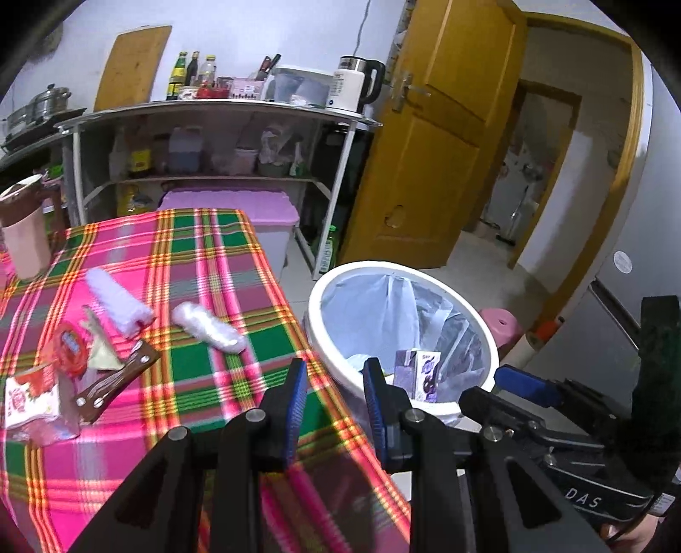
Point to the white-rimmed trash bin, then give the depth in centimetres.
(399, 272), 38.6 centimeters

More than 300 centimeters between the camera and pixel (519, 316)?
No

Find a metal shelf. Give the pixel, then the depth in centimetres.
(213, 105), 59.2 centimeters

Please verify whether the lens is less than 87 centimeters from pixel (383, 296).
Yes

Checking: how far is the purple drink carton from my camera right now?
29.7 centimeters

